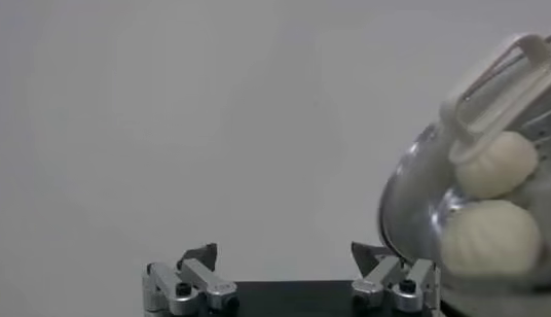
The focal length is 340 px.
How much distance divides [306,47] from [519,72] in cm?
36.1

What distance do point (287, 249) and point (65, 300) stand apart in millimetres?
475

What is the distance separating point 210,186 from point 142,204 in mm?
137

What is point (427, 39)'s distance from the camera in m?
0.579

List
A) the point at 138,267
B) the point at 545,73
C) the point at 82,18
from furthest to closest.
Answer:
the point at 138,267 → the point at 82,18 → the point at 545,73

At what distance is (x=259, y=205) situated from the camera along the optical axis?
62.9 cm

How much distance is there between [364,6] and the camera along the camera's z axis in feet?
1.863

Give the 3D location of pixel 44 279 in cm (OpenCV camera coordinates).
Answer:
(-47.5, 24.8, 66.8)

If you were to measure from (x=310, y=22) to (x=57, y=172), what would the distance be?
0.537m

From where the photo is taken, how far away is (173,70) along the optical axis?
581 millimetres

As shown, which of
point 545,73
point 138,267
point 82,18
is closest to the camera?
point 545,73

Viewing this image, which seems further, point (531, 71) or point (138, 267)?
point (138, 267)

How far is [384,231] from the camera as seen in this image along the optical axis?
0.339 meters

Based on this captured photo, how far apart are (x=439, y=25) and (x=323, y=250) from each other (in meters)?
0.442

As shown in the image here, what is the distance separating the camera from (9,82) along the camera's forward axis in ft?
1.957

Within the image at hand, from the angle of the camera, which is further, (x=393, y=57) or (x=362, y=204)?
(x=362, y=204)

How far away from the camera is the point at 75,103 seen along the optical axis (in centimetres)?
60.0

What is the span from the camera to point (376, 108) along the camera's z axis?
598mm

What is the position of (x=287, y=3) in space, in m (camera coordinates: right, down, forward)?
(0.019, -0.254, 0.563)

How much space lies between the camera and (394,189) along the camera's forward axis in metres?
0.374

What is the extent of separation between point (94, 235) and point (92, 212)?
0.153ft

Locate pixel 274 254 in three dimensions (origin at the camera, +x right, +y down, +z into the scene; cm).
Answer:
(-0.1, 18.5, 64.3)

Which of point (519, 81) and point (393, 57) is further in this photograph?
point (393, 57)
